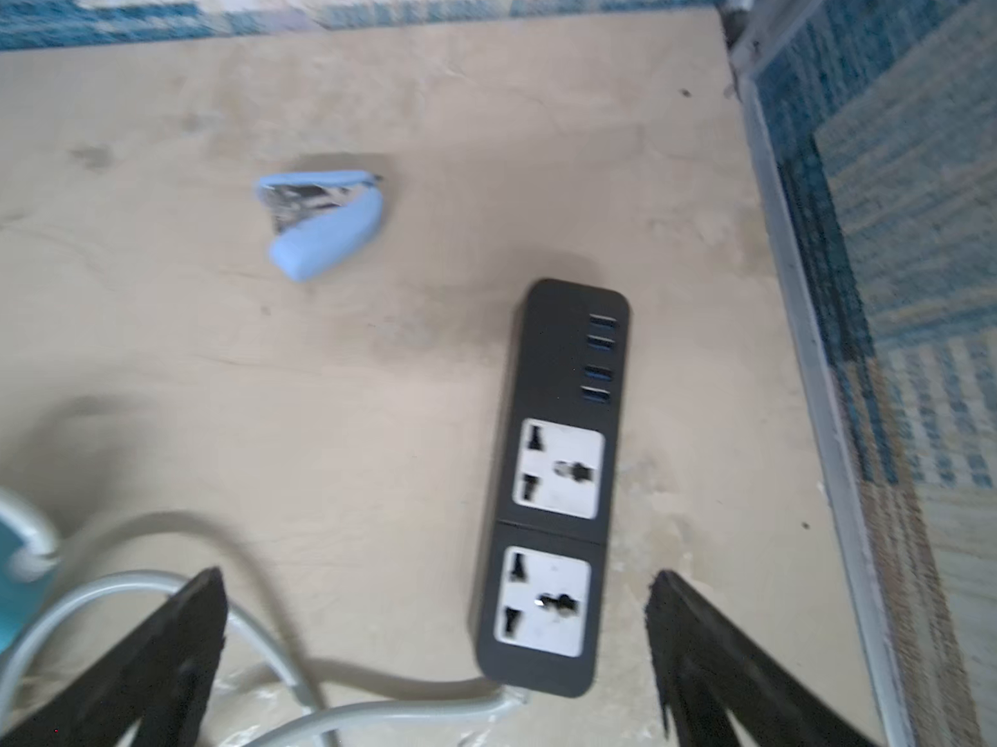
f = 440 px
If the light blue stapler rolls and bumps the black strip, does the black strip get pushed right or left as the camera sees it? -> Right.
Looking from the camera, where would a wedge on the light blue stapler stop it from drifting sideways into the black strip, left or right? -> Right.
